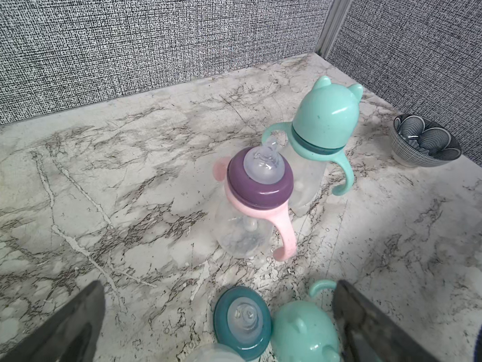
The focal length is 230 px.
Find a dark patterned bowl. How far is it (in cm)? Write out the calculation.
Location: (411, 131)
Edge pixels: (391, 140), (456, 140)
Apparent size = 456 - 391 = 65 px
Actual size ≈ 12.1 cm
Depth = focal length * actual size / apparent size = 230 * 12.1 / 65 = 42.8 cm
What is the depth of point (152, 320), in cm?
25.3
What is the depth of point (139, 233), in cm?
30.9
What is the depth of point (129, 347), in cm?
23.7
